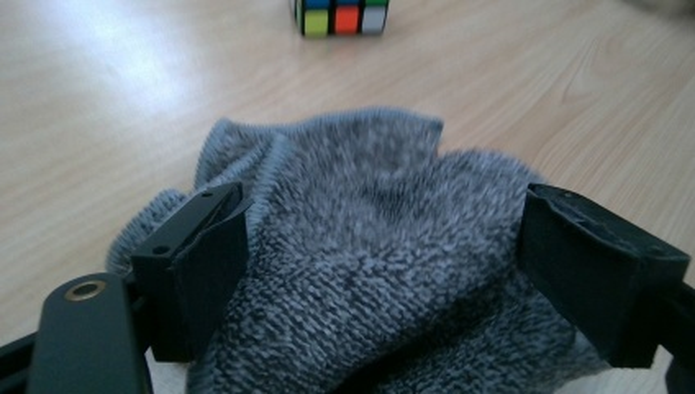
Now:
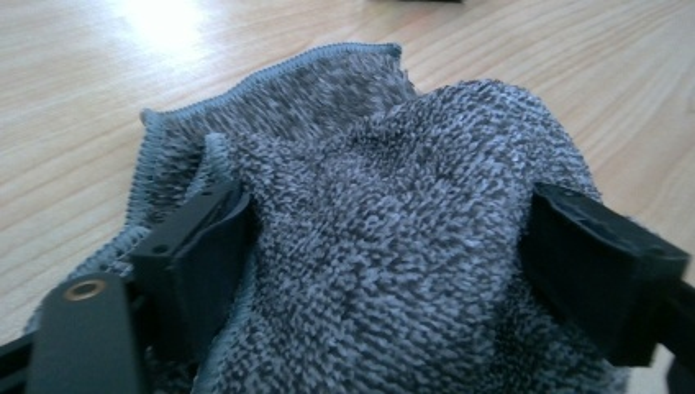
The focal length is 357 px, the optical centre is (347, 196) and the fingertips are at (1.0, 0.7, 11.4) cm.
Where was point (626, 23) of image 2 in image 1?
[516, 39]
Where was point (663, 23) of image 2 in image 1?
[546, 37]
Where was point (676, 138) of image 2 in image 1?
[552, 121]
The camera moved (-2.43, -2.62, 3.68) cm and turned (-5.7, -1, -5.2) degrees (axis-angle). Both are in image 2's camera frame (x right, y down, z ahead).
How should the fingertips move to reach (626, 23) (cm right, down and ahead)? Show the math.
Same point in image 1: (516, 39)
Lens distortion: small
Corrected for the turn = (516, 39) rotated by (5.7, 1, 5.2) degrees = (548, 11)
Shift in x = 548 - 626 = -78 px
Pixels from centre = 548 - 347 = 201 px
Depth = (focal length × move right - pixels from centre × move ahead) / shift = (357 × (-2.43) - 201 × 3.68) / (-78) = (-867.51 - 739.68) / (-78) = -1607.19 / (-78) = 20.6 cm
Right of the camera ≈ 16.3 cm
Down from the camera ≈ -10.1 cm
Offset = (right, down, depth) - fingertips = (16.3, -10.1, 20.6) - (1.0, 0.7, 11.4) = (15.3, -10.8, 9.2) cm
Between the fingers? no
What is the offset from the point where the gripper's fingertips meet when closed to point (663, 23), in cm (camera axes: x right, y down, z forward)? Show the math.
Same point in image 1: (546, 37)
Lens distortion: small
Corrected for the turn = (546, 37) rotated by (5.7, 1, 5.2) degrees = (580, 11)
Shift in x = 580 - 663 = -83 px
Pixels from centre = 580 - 347 = 233 px
Depth = (focal length × move right - pixels from centre × move ahead) / shift = (357 × (-2.43) - 233 × 3.68) / (-83) = (-867.51 - 857.44) / (-83) = -1724.95 / (-83) = 20.8 cm
Right of the camera ≈ 18.6 cm
Down from the camera ≈ -10.1 cm
Offset = (right, down, depth) - fingertips = (18.6, -10.1, 20.8) - (1.0, 0.7, 11.4) = (17.6, -10.8, 9.4) cm
Between the fingers? no
